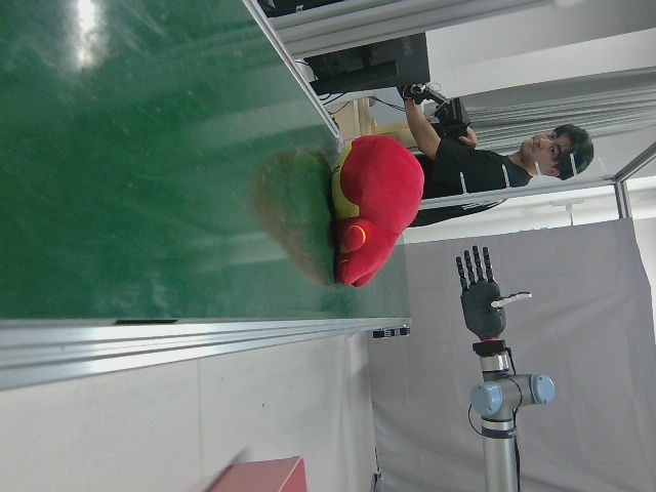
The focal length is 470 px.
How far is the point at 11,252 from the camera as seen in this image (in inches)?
5.77

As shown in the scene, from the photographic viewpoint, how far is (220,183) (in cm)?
29.0

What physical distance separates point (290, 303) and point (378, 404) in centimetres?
140.2

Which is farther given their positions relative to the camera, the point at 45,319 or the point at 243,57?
the point at 243,57

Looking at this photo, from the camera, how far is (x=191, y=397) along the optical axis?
601 mm

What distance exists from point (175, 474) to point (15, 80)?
1.697ft

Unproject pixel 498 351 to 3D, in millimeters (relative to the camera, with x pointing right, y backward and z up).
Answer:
(452, -1264, -282)

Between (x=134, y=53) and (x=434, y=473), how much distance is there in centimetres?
168.8

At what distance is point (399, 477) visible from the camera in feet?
5.36

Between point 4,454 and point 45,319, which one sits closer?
point 45,319

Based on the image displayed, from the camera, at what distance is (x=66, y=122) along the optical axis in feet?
0.57

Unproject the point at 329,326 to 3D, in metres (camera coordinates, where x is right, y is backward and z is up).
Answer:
(0.000, -0.512, -0.088)

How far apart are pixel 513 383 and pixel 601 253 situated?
654mm

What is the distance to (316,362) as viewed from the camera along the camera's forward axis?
3.630ft

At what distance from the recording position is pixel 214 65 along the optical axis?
30.2 cm

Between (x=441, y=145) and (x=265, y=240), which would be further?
(x=441, y=145)

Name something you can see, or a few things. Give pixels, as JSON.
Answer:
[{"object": "person", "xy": [513, 163]}]

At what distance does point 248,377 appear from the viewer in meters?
0.77
